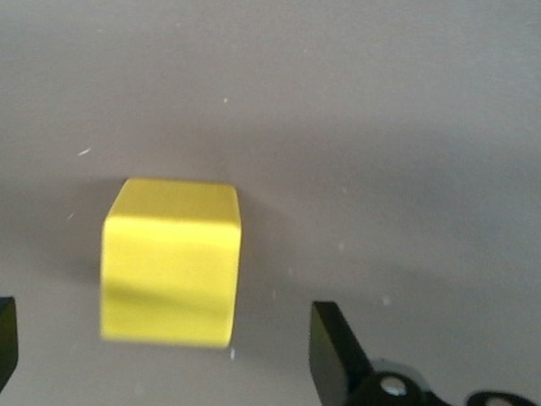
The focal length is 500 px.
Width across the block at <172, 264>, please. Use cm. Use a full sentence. Side to side, the width of the block at <172, 264> is about 5.0 centimetres.
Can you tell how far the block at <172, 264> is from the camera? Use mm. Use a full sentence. The block at <172, 264> is at a depth of 180 millimetres.
